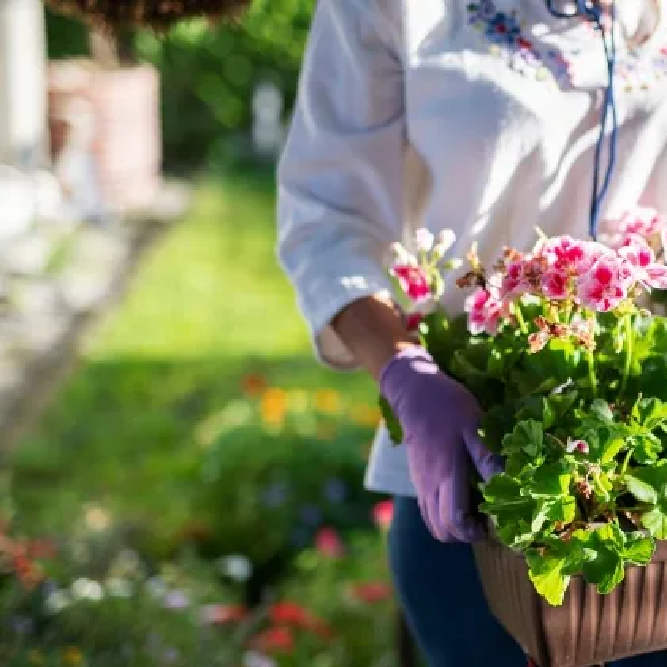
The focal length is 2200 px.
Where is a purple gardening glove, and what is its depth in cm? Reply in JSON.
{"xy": [439, 442], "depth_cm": 183.1}
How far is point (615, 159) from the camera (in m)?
2.040
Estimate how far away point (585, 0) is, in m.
2.015
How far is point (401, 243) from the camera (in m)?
2.144
